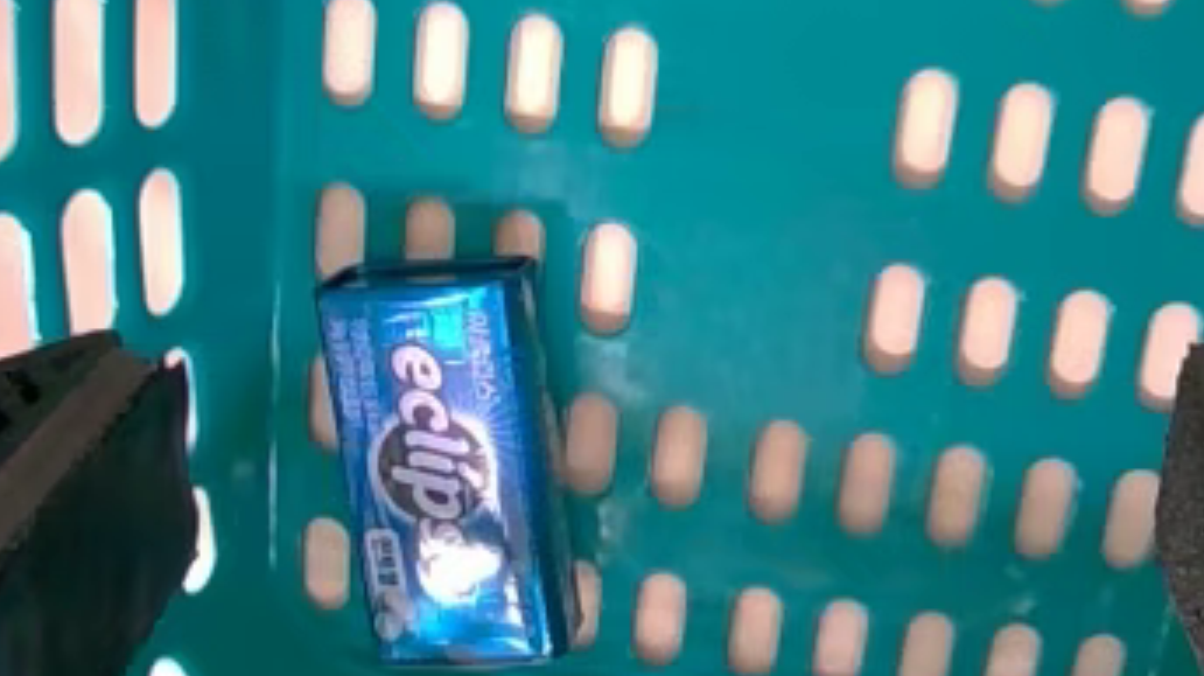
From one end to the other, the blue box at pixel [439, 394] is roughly 7.9 cm.
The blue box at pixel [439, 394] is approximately 3.9 cm in width.
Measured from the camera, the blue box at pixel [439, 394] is 25.3 cm away.
